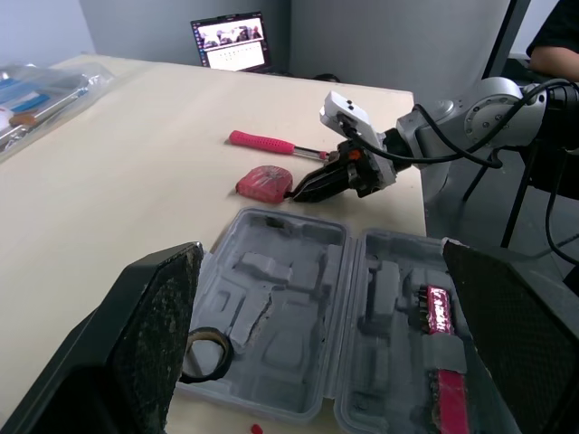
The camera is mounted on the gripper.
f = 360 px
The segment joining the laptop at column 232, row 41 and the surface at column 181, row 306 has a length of 115.3 cm.
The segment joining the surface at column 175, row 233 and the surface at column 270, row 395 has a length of 19.5 cm.
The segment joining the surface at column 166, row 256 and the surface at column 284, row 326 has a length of 21.1 cm.
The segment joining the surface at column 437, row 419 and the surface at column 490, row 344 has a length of 17.7 cm.
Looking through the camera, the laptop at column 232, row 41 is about 108.1 cm away.
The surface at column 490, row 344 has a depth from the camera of 8.1 cm.
